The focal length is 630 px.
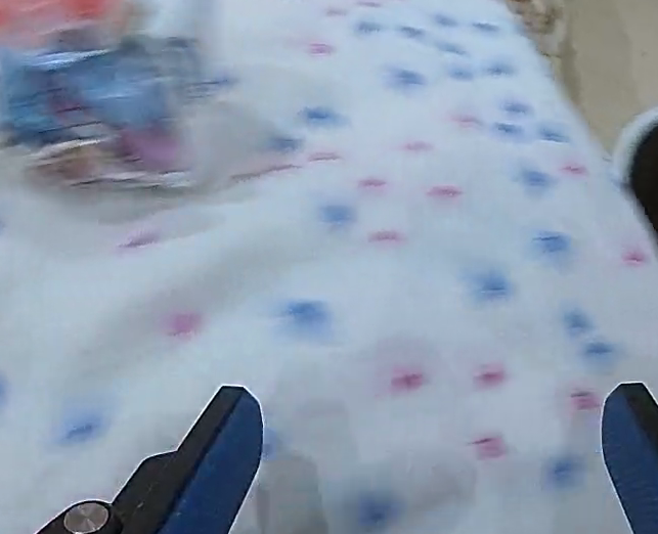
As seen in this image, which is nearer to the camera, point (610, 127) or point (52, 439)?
point (52, 439)

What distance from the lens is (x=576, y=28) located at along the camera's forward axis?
3.984 feet

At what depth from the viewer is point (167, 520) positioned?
0.261 ft

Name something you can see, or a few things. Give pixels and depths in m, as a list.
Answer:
- white cloth-covered desk [273, 339]: 0.152 m

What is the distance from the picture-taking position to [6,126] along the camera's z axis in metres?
0.155

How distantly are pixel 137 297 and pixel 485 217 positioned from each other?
101 mm

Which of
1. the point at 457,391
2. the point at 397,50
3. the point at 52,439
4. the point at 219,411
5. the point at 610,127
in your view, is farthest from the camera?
the point at 610,127

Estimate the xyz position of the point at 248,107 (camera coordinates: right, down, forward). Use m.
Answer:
(-0.027, -0.051, 0.198)

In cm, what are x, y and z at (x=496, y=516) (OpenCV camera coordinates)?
(3.6, 5.7, 13.1)

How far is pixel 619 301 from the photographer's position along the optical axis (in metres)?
0.171

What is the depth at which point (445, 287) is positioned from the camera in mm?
167

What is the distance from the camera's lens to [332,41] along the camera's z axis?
224 millimetres

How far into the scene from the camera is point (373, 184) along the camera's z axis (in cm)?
18.5

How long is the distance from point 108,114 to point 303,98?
7.0 centimetres

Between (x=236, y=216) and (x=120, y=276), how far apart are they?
0.036 meters

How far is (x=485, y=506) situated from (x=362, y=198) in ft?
0.302

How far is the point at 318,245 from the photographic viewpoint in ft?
0.556

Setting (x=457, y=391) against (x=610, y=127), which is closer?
(x=457, y=391)
